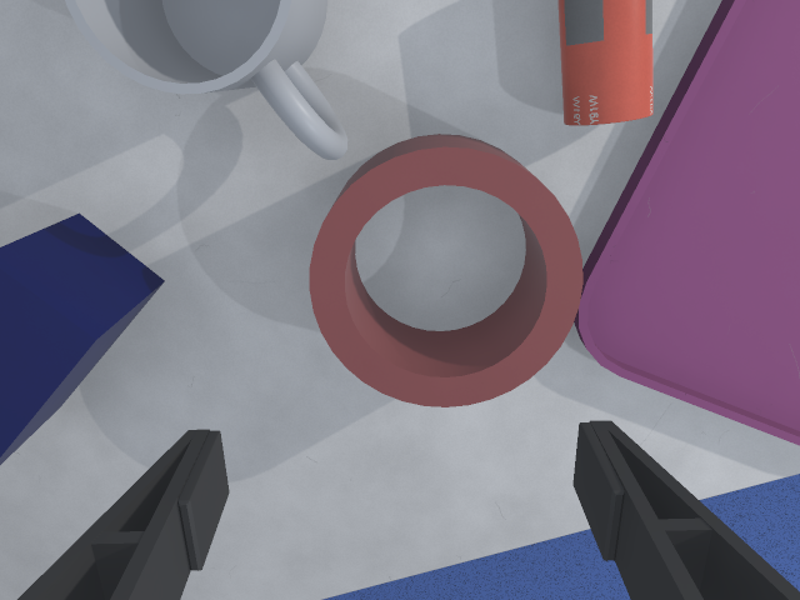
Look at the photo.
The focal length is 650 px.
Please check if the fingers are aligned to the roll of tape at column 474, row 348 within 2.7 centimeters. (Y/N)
N
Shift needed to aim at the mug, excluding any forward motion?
7.0 centimeters left / 6.1 centimeters up
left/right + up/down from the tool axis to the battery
7.5 centimeters right / 5.8 centimeters up
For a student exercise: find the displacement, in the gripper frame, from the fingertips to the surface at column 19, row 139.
16.0 centimeters left / 2.5 centimeters up / 19.1 centimeters forward
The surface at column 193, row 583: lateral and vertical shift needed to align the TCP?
11.1 centimeters left / 21.1 centimeters down
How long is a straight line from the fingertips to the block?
17.0 centimeters
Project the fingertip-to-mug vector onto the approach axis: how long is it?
18.6 centimeters
